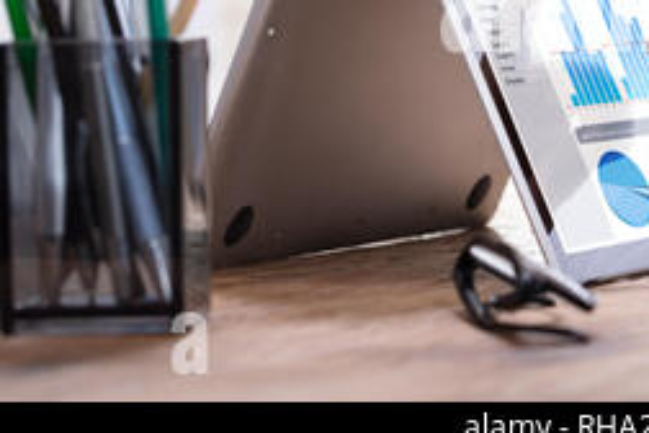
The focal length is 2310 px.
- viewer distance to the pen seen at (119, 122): 81.8cm.
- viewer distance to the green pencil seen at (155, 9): 84.1cm.
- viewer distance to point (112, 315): 82.2cm.
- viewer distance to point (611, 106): 98.0cm.
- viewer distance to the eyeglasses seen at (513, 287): 85.1cm.
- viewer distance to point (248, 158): 94.4cm.
